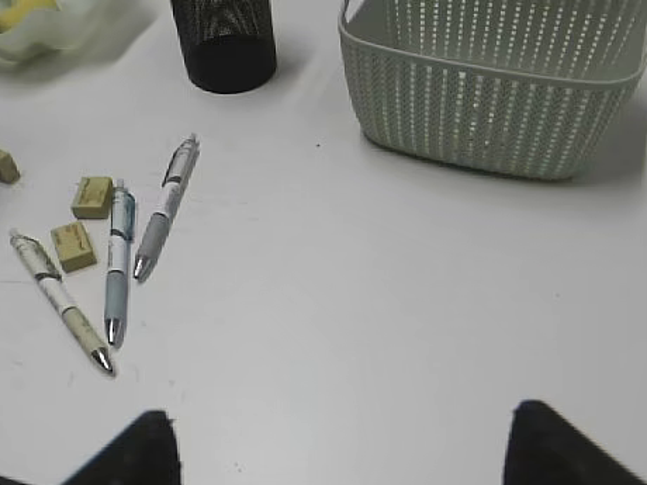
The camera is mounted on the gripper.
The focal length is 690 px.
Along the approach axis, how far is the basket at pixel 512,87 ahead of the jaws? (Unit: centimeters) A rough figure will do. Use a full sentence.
The approach depth from the fingertips to the basket at pixel 512,87 is about 35 centimeters.
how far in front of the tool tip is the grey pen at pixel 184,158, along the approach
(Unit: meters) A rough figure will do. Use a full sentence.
Looking down the gripper's axis, the fingertips are behind the grey pen at pixel 184,158 by 0.42 meters.
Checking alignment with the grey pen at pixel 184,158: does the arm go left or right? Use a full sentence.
The side of the gripper that the grey pen at pixel 184,158 is on is the left.
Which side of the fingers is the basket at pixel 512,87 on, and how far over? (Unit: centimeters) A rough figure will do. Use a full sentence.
Taken left-right from the claw, the basket at pixel 512,87 is located 11 centimeters to the right.
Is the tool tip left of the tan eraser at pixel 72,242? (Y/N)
N
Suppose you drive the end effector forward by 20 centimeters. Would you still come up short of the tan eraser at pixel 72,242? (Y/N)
Y
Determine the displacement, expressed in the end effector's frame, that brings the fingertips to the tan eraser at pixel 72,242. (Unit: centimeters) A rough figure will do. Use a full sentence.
It's 17 centimeters to the left, 7 centimeters down and 34 centimeters forward in the gripper's frame.
